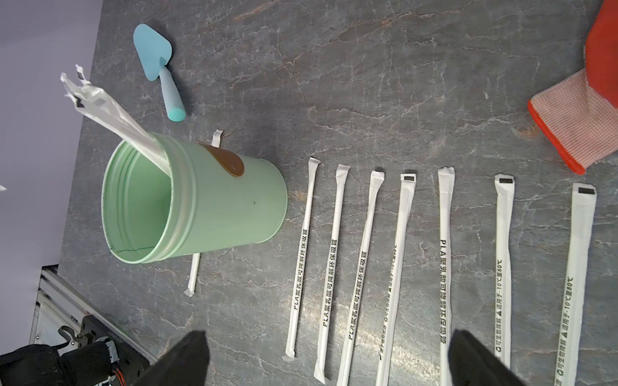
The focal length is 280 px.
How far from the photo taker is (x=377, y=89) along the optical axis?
1.004 feet

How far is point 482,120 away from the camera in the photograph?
25.4cm

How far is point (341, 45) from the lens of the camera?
0.331m

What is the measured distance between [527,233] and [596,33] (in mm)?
157

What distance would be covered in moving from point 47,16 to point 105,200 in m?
0.560

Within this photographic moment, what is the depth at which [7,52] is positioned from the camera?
1.813 ft

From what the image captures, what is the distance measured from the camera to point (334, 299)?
1.048 ft

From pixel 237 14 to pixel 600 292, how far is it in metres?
0.504

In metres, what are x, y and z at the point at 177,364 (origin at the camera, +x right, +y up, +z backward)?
(-0.037, -0.045, -0.082)

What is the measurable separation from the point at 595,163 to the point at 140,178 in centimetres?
40.8

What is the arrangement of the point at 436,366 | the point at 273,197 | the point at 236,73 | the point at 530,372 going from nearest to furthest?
the point at 530,372 → the point at 436,366 → the point at 273,197 → the point at 236,73

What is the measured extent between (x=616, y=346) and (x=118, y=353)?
658mm

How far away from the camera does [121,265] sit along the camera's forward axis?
0.532m

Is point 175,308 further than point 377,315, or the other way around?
point 175,308

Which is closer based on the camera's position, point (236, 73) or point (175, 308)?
point (236, 73)

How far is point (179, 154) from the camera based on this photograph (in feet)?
0.788

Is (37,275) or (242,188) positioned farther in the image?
(37,275)

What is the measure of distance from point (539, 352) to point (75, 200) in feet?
2.637

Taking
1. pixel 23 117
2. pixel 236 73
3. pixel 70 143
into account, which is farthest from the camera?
pixel 70 143

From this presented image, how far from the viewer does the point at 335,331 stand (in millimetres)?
318

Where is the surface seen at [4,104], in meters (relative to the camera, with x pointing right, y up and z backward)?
(-0.571, 0.155, -0.564)

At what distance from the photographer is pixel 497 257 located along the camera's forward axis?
240 mm

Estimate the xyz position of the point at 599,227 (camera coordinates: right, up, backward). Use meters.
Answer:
(0.230, -0.025, -0.209)
